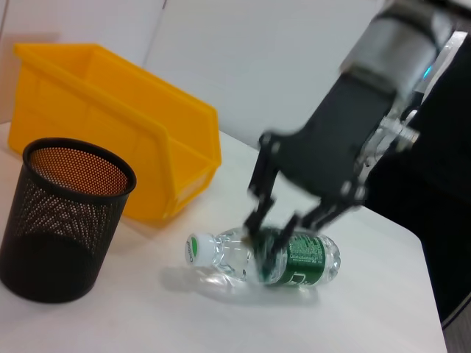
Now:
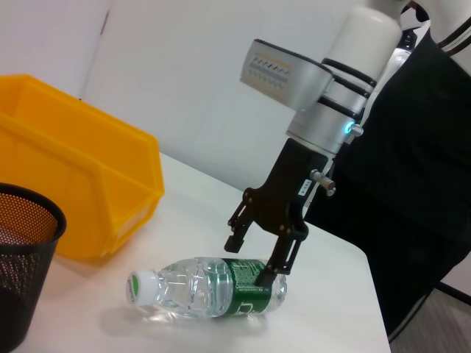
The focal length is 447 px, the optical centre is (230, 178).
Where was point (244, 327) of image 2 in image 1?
[296, 297]
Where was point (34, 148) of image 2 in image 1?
[104, 112]
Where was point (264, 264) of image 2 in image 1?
[318, 237]
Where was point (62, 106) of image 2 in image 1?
[128, 75]
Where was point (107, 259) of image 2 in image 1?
[166, 223]
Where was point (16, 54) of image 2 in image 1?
[86, 25]
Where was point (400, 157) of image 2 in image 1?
[462, 143]
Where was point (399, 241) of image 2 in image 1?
[456, 230]
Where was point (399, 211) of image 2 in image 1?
[457, 199]
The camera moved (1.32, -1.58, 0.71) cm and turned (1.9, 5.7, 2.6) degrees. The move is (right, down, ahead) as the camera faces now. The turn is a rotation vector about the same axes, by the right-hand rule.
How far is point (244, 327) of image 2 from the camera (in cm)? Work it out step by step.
Same point in image 1: (296, 297)
Lens distortion: small
With the camera's turn undone = (296, 297) rotated by (-1.9, -5.7, -2.6) degrees = (257, 310)
Shift in y = 310 − 327 = -17 px
Pixels from centre = 310 − 178 = 132 px
Depth = (focal length × move down − pixels from centre × move ahead) ÷ shift = (447 × (-1.58) − 132 × 0.71) ÷ (-17) = (-706.26 − 93.72) ÷ (-17) = -799.98 ÷ (-17) = 47.1 cm
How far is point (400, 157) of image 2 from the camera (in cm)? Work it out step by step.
Same point in image 1: (462, 143)
Lens distortion: small
With the camera's turn undone = (462, 143) rotated by (-1.9, -5.7, -2.6) degrees = (406, 150)
Shift in y = 150 − 157 = -7 px, too small to triangulate
Depth ≈ 95.8 cm
